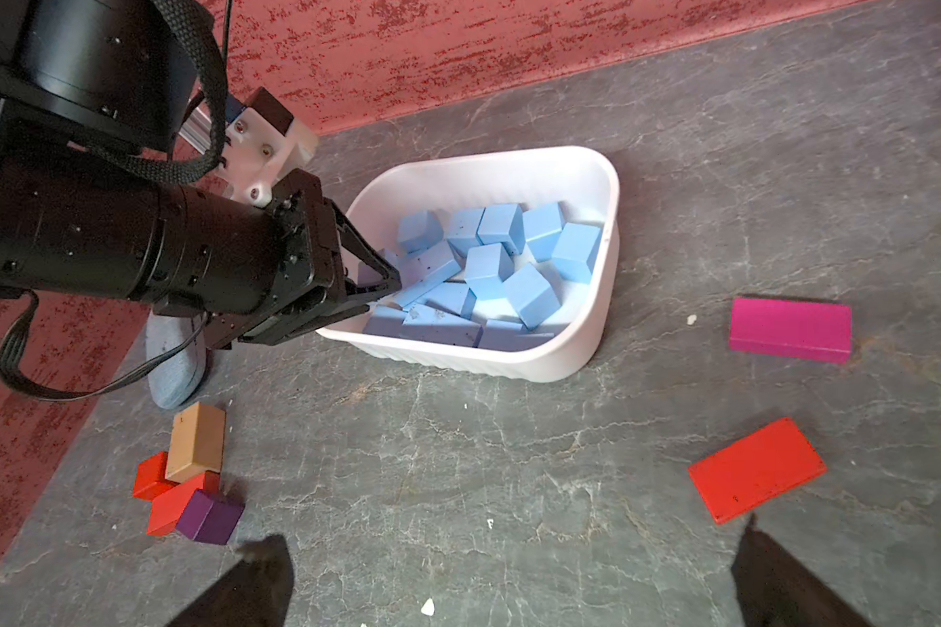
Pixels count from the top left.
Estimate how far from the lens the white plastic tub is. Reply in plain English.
The white plastic tub sits 0.352 m from the camera.
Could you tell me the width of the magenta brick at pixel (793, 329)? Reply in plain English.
To fit around the magenta brick at pixel (793, 329), the fingers should spread 0.031 m.
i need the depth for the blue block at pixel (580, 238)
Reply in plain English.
Relative to the camera, the blue block at pixel (580, 238) sits at a depth of 0.336 m.
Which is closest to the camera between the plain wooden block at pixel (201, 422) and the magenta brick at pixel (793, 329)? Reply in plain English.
Weighing the plain wooden block at pixel (201, 422) against the magenta brick at pixel (793, 329) for camera distance, the nearer is the magenta brick.
